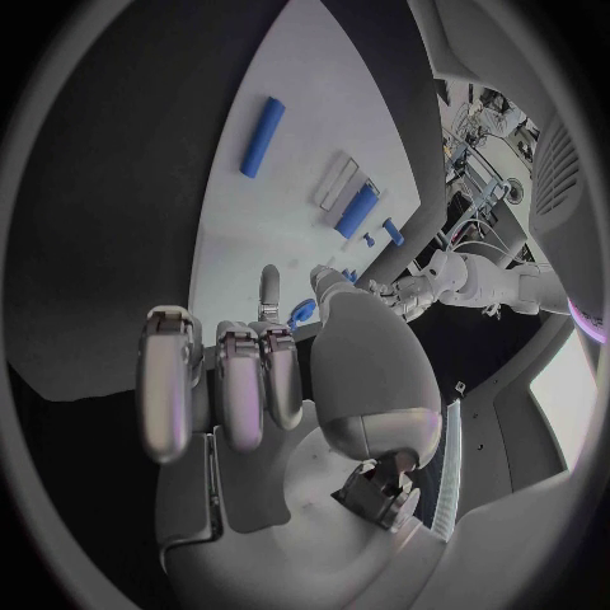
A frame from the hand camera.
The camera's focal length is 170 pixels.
Which object, pixel x=317, y=149 or pixel x=216, y=252, has more distance to the camera?
Pixel x=216, y=252

Which sits further from the lens, pixel x=350, y=136 or pixel x=414, y=139?
Pixel x=414, y=139

How much farther from the viewer is pixel x=425, y=195 than pixel x=257, y=254, in cm?
Approximately 9.5 centimetres

How far off is pixel x=257, y=254 from pixel x=375, y=135, in cm?
Approximately 18.0 centimetres

